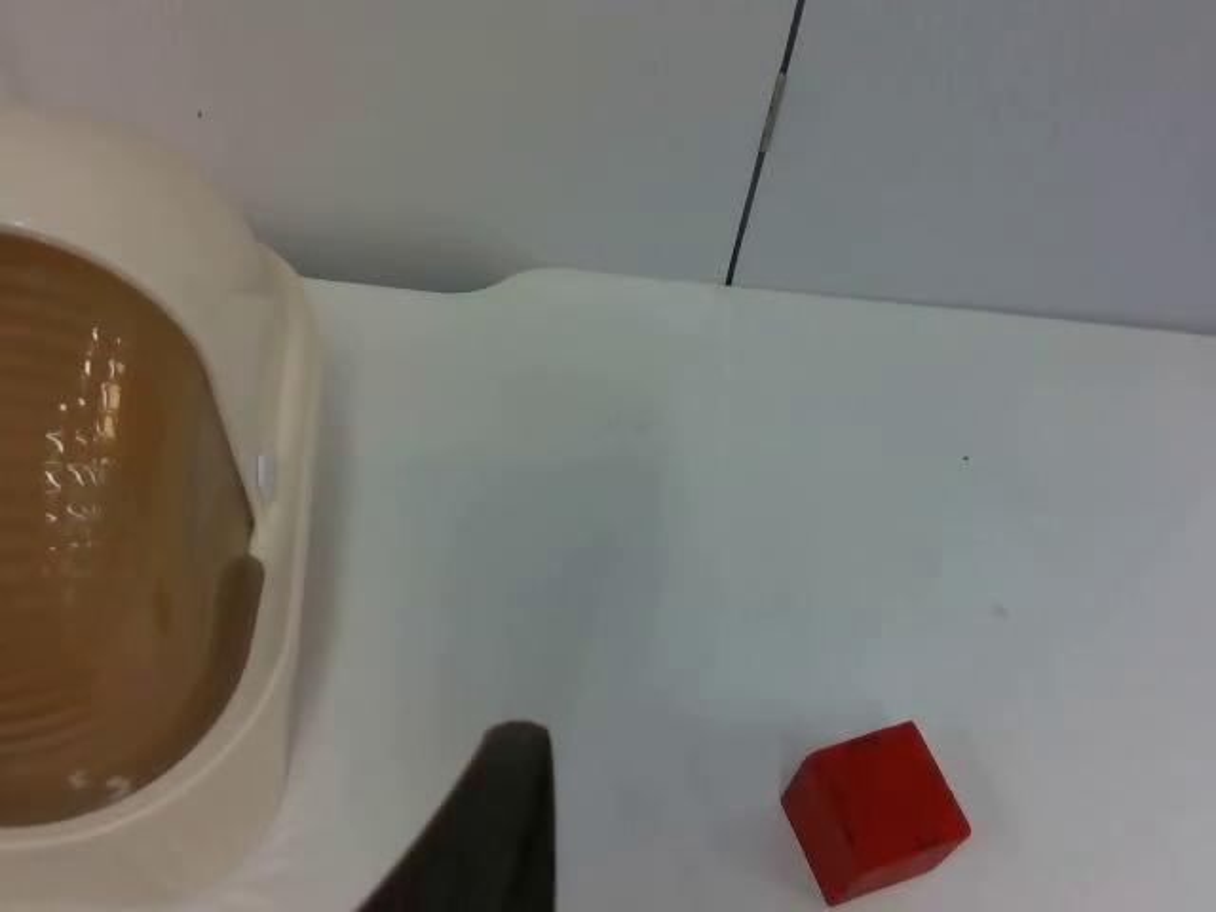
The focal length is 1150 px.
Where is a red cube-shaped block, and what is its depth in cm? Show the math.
Position in the image: (871, 808)
Endpoints: (800, 844), (943, 779)
Size in the image = sqrt((943 - 800)^2 + (844 - 779)^2) = 157 px
True size ≈ 6.8 cm
Depth = focal length * true size / size in the image = 1150 * 6.8 / 157 = 49.8 cm
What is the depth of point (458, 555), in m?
0.567
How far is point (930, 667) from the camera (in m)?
0.555
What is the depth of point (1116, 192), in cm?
62.5
